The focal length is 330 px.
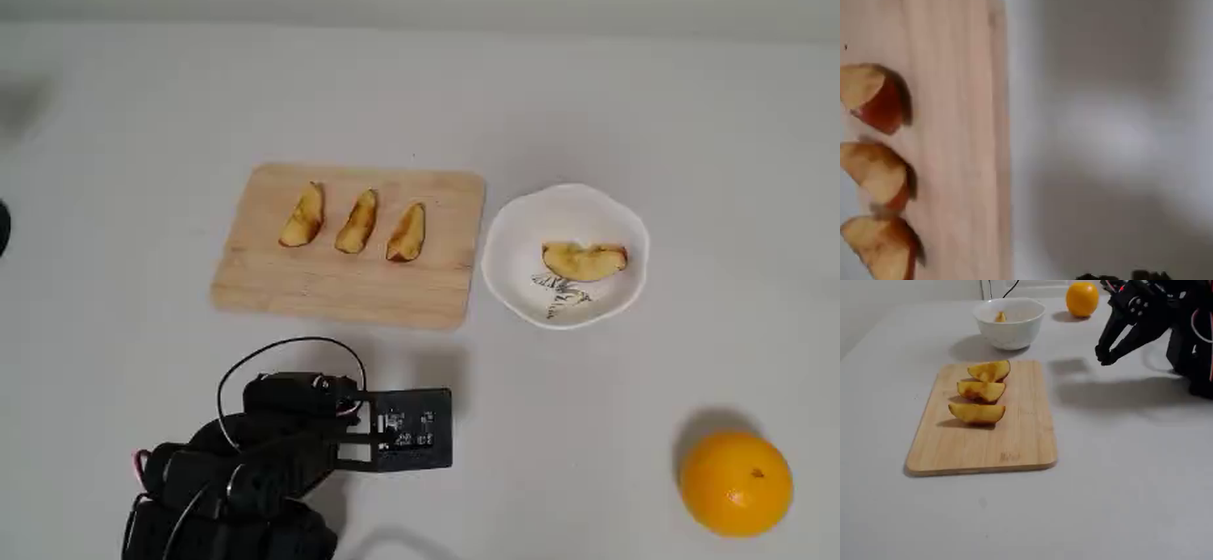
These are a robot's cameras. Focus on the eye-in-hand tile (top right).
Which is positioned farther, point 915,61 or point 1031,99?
point 915,61

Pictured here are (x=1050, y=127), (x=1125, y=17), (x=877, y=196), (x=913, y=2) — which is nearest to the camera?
(x=1125, y=17)

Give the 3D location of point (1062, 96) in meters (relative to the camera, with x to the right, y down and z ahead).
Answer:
(0.011, -0.013, 0.102)

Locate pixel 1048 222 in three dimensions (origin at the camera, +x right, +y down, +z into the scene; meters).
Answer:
(0.008, 0.031, 0.123)

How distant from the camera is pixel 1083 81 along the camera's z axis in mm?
95

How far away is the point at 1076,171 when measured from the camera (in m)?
0.107

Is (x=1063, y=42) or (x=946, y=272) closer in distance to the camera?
(x=1063, y=42)

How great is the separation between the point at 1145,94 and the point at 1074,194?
0.042 meters

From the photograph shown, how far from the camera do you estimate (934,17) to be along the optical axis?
12.7 centimetres

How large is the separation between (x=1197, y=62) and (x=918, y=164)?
13.2 cm

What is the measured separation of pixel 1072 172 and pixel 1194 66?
0.161 feet

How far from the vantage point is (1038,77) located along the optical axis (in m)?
0.106

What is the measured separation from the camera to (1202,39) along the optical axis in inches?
2.85

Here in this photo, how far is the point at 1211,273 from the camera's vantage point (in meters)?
0.087

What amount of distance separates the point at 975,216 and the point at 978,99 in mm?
54

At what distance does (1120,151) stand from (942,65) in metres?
0.077

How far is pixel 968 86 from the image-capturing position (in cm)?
12.5

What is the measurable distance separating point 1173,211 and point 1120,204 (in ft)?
0.051

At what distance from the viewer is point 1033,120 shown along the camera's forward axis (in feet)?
0.369

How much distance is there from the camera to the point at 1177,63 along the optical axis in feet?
0.253

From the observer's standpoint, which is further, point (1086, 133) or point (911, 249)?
point (911, 249)

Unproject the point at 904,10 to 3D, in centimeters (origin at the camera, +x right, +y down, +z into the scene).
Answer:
(-4.8, -5.1, 13.7)

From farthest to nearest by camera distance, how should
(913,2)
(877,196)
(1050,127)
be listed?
(877,196) → (913,2) → (1050,127)
